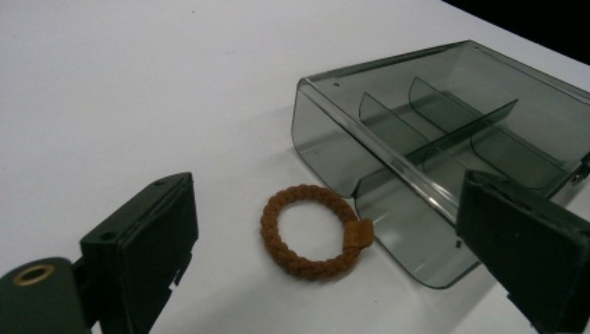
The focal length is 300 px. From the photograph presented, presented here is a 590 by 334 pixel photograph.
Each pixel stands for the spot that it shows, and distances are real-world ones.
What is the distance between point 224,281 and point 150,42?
0.237m

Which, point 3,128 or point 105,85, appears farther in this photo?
point 105,85

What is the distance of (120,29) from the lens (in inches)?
11.05

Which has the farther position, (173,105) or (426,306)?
(173,105)

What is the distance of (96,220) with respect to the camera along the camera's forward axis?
14.5cm

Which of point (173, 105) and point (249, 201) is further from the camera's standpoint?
point (173, 105)

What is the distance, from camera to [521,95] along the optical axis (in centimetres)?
23.5

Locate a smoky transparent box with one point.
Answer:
(445, 146)

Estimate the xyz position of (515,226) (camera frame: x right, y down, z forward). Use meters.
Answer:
(0.050, 0.013, 0.068)

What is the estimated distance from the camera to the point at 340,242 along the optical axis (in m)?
0.155

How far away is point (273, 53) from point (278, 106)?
8.7 cm

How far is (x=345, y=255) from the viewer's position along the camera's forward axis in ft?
0.471

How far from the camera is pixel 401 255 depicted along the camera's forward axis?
0.484 feet

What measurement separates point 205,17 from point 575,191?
36.5cm

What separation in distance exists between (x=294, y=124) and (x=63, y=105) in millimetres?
155

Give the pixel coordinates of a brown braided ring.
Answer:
(313, 233)

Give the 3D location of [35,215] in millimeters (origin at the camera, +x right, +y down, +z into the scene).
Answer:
(-124, 23, 143)

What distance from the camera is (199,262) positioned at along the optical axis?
0.453 ft

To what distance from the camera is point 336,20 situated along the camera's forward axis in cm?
37.8
